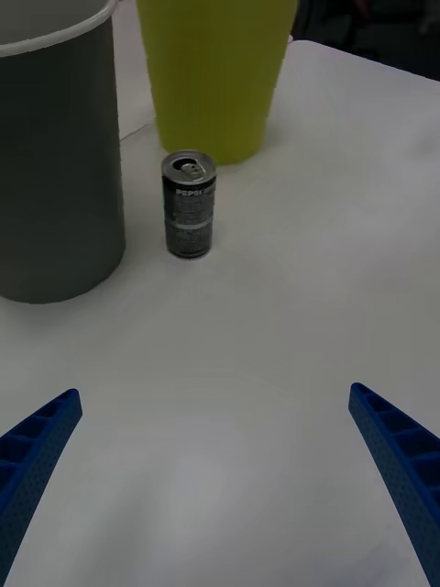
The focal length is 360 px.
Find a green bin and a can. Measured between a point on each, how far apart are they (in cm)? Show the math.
Green bin: pixel (214, 72), depth ≈ 40.3 cm
Can: pixel (188, 204), depth ≈ 34.0 cm
Gap across the image ≈ 16.7 cm
Depth gap = 40.3 - 34.0 = 6.3 cm
Total distance = √(gap across the image² + depth gap²) = √(16.7² + 6.3²) = 17.8 cm
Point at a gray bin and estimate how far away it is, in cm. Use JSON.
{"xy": [56, 166], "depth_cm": 25.0}
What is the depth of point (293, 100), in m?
0.64
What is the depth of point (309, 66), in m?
0.73
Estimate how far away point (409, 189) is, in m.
0.50
